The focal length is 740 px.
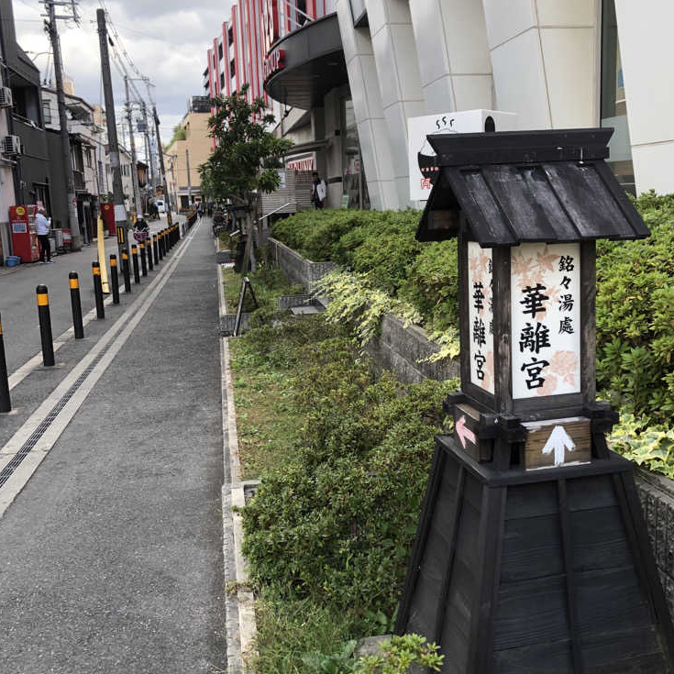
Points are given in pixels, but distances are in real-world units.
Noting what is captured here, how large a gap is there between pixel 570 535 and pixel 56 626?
2.85 m

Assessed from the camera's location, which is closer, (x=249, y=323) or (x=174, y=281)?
(x=249, y=323)

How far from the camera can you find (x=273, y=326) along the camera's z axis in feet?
36.1

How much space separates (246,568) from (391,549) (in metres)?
0.85

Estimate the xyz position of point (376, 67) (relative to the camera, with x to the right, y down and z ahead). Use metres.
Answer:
(0.96, -6.57, 18.22)

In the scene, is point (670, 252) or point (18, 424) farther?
point (18, 424)

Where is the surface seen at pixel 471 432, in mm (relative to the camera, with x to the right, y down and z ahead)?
(527, 373, 2905)

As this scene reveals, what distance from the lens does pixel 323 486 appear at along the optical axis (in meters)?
4.45

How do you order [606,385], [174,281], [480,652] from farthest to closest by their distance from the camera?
[174,281], [606,385], [480,652]

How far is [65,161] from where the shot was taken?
122 ft

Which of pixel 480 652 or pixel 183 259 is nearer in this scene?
pixel 480 652

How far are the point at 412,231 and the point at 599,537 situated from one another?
7295mm

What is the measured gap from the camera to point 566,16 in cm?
942

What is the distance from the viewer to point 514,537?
273 cm

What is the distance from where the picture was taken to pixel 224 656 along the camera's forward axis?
12.5 feet

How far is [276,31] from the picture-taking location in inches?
1006

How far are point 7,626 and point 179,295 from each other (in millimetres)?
15148

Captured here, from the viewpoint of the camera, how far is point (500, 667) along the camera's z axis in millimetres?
2692

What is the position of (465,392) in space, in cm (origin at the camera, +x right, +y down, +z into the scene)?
(55, 24, 319)

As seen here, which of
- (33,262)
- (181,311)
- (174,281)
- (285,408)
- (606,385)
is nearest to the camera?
(606,385)

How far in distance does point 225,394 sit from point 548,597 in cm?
616

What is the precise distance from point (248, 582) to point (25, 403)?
18.3ft

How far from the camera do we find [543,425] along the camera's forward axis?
2764 mm
